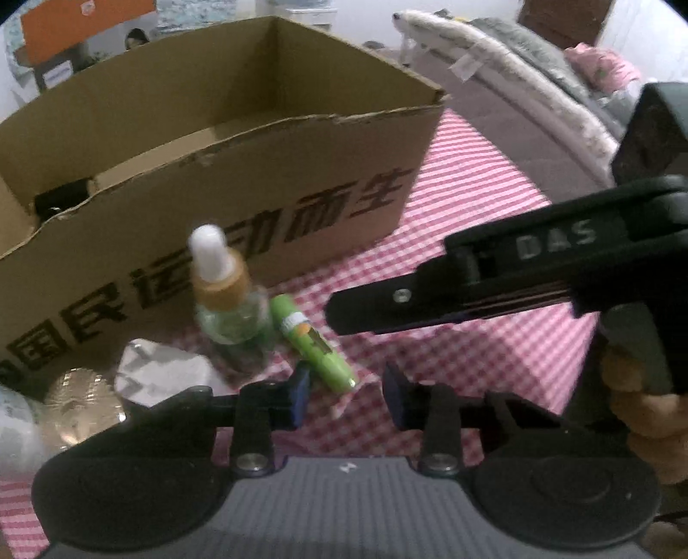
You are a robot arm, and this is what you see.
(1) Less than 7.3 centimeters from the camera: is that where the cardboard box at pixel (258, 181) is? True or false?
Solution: false
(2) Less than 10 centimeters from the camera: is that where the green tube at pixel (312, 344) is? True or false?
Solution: false
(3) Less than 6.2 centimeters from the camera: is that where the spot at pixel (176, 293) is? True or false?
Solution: false
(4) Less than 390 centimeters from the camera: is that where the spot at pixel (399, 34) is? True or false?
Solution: true
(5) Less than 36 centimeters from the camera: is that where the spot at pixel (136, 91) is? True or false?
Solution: true
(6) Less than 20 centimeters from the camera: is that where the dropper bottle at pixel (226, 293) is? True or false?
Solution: true
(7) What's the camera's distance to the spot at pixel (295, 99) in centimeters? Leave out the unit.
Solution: 26.2
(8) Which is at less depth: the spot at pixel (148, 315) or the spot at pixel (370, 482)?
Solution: spot at pixel (370, 482)
